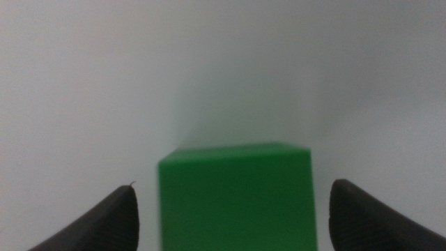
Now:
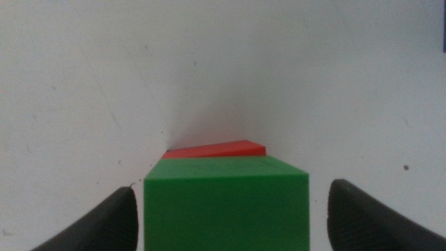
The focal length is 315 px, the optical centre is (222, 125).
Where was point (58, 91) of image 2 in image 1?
out of view
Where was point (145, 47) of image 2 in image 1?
out of view
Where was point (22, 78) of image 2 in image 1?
out of view
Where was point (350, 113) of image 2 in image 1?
out of view
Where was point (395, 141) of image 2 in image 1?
out of view
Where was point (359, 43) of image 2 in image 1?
out of view
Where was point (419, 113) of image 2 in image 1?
out of view
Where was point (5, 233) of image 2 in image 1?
out of view
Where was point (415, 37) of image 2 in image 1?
out of view
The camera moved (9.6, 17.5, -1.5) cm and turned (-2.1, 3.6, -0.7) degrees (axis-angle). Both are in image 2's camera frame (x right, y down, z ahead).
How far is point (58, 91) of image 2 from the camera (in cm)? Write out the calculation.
Same point in image 1: out of view, so can't triangulate
Depth ≈ 18.3 cm
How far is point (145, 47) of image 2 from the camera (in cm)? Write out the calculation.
Same point in image 1: out of view, so can't triangulate
Depth ≈ 18.8 cm
